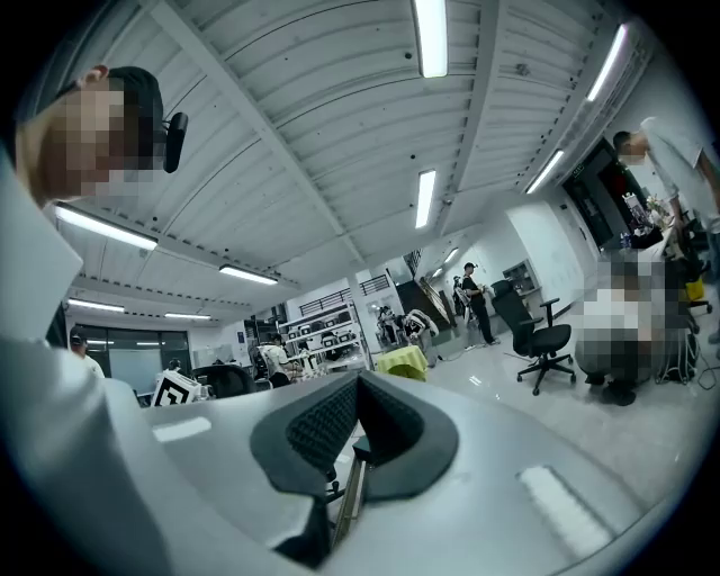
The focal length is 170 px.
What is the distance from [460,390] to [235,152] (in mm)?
3562

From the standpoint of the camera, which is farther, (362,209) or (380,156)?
(362,209)

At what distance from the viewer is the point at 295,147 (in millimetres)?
1293

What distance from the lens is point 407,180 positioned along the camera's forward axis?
2135 mm

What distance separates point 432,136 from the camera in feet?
4.907

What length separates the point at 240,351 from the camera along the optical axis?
4.878 meters

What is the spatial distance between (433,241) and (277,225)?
339.7 cm

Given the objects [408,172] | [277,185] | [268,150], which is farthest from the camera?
[408,172]

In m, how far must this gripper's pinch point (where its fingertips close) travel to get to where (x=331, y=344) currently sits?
3.923

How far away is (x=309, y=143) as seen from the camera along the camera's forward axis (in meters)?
1.304

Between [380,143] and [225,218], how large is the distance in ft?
6.710

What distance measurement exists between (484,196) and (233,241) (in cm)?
465.4

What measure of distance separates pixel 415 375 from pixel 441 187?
296.5cm

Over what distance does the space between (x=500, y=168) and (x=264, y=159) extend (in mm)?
3555

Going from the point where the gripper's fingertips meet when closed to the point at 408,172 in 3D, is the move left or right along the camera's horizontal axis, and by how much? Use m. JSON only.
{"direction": "right", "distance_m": 0.664}

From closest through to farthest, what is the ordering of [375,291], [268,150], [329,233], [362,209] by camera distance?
[268,150]
[362,209]
[329,233]
[375,291]

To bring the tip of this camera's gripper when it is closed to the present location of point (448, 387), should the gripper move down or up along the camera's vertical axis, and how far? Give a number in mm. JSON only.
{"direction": "down", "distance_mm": 1317}

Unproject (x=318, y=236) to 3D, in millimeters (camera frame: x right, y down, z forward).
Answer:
(-721, -895, 2848)

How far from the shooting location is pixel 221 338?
4528mm

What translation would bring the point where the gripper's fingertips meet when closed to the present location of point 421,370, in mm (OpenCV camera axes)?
(767, 977, 1831)

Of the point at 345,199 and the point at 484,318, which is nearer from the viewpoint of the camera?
the point at 345,199

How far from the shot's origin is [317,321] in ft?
12.931

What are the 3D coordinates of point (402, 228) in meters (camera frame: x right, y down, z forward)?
(0.883, -1.255, 3.434)

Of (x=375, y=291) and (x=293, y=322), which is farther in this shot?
(x=375, y=291)

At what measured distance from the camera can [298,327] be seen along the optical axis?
395.1 centimetres

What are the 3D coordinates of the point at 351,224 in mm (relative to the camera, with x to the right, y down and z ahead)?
(-151, -1089, 2796)

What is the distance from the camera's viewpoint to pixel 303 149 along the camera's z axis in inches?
52.59
